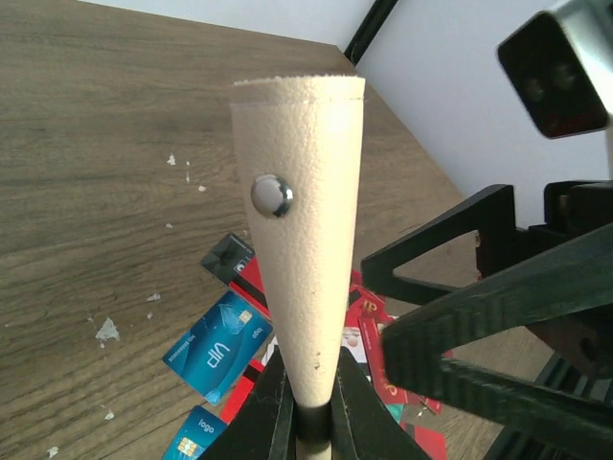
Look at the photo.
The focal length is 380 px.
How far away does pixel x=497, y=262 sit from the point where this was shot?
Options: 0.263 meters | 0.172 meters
0.172 meters
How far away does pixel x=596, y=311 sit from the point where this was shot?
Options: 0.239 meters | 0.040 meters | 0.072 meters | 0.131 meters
0.131 meters
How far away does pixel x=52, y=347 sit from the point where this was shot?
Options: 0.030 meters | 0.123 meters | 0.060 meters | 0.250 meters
0.250 meters
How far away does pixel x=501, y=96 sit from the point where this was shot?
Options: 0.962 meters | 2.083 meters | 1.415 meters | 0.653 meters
0.653 meters
